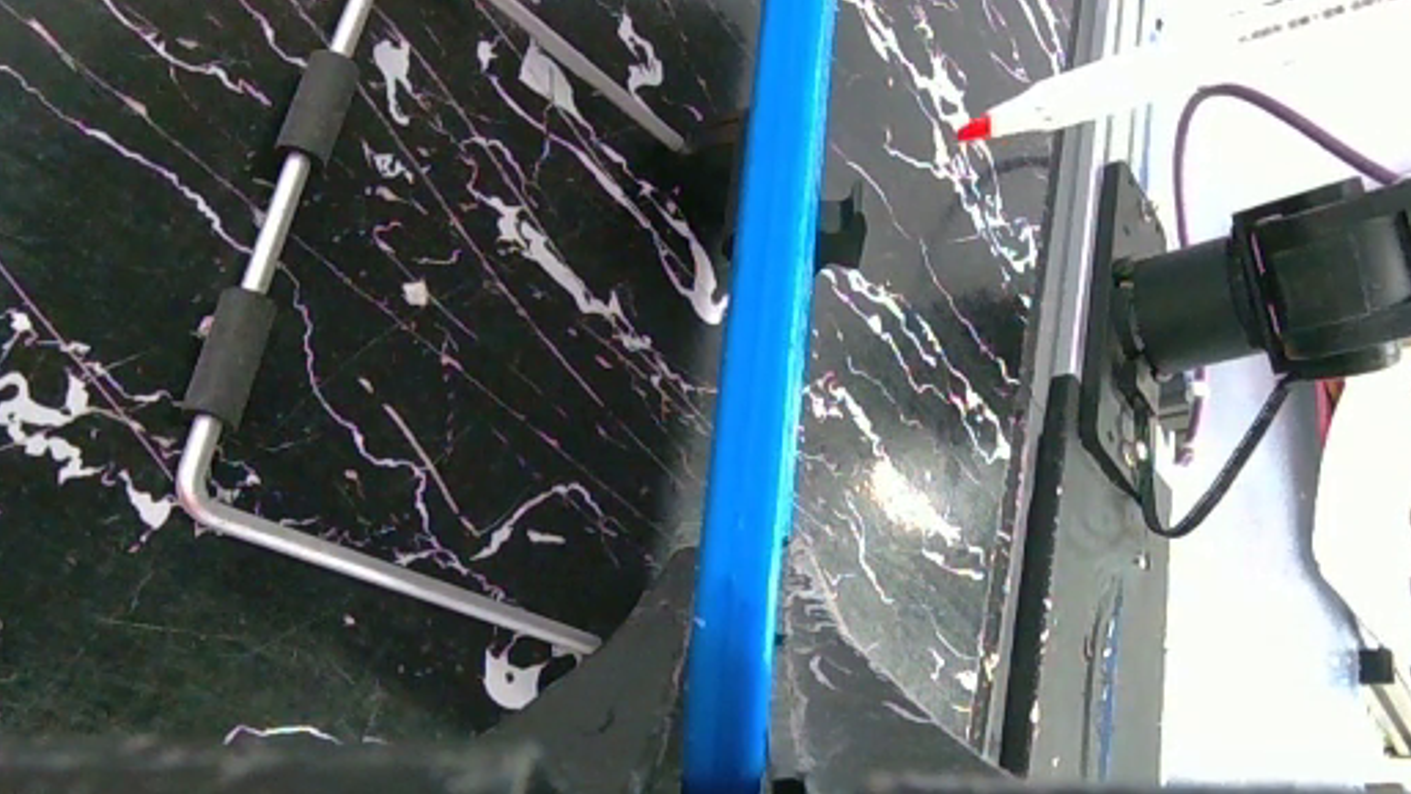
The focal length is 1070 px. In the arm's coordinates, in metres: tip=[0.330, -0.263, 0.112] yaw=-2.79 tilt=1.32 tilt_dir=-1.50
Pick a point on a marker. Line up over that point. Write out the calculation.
Marker: pixel (1277, 28)
Going straight down, the gripper lands at: (352, 639)
Error right in the image ~ 0.044 m
Error up in the image ~ 0.082 m
Image right, in the arm's axes = (cos(yaw), sin(yaw)) = (cos(-2.79), sin(-2.79)) = (-0.939, -0.344)
Image up, in the arm's axes = (-sin(yaw), cos(yaw)) = (0.344, -0.939)
Move = error right * image right + error up * image up = 0.044 * (-0.939, -0.344) + 0.082 * (0.344, -0.939) = (-0.013, -0.092) m
Target = tip + move = (0.330, -0.263) + (-0.013, -0.092) = (0.317, -0.355) m
Distance to move = sqrt((-0.013)**2 + (-0.092)**2) = 0.093 m
Already lined up (within 0.02 m)? 0.093 >= 0.02, so no
